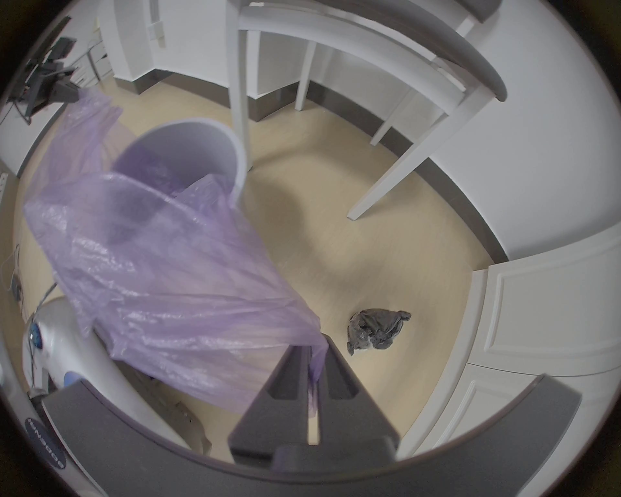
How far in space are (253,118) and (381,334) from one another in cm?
72.0

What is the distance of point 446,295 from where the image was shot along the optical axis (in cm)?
49.4

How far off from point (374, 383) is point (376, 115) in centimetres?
89.8

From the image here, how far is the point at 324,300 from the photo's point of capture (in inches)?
15.83

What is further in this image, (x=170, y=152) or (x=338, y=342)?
(x=338, y=342)

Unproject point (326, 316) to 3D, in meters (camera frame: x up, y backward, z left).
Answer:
(-0.165, -0.394, -0.039)

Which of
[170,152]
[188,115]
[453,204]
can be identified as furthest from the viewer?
[453,204]

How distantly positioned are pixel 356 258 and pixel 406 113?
55.1cm

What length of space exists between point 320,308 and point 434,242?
1.595 feet

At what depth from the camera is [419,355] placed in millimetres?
421

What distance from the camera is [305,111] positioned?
1.813 ft

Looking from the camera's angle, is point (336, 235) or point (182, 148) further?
point (336, 235)

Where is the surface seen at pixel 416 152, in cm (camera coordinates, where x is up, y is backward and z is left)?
(15.4, -21.8, -17.0)

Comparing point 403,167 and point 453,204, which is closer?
point 403,167

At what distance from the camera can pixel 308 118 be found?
1.784 feet

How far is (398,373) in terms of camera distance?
395mm

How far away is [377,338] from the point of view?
27.9 centimetres

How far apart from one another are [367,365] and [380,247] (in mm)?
338

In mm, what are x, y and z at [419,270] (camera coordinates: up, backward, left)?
(-71, -486, -353)

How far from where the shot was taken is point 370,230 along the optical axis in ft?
1.564

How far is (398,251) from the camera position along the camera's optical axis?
0.482m

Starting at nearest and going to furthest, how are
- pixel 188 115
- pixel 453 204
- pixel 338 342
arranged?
pixel 338 342
pixel 188 115
pixel 453 204

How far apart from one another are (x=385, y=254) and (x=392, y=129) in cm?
48.4
